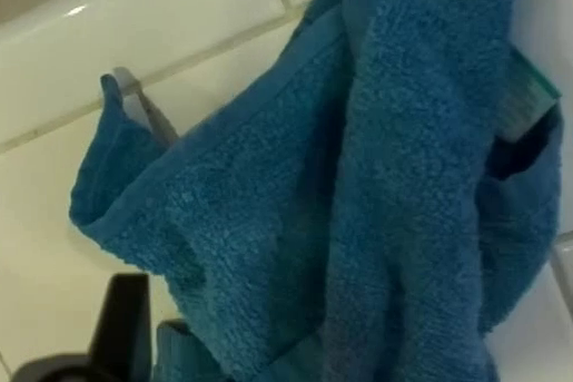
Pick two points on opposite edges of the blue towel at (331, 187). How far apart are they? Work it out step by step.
Actual size: about 15.0 cm
Edges: (101, 248), (563, 126)
Apparent size = sqrt((563 - 101)^2 + (248 - 126)^2) = 478 px
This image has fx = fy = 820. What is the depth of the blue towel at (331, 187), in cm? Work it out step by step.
Distance = focal length * actual size / apparent size = 820 * 15.0 / 478 = 25.7 cm
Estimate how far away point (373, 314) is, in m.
0.245
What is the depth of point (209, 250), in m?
0.270
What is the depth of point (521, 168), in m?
0.248
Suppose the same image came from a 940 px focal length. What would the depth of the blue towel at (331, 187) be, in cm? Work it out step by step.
Distance = focal length * actual size / apparent size = 940 * 15.0 / 478 = 29.5 cm
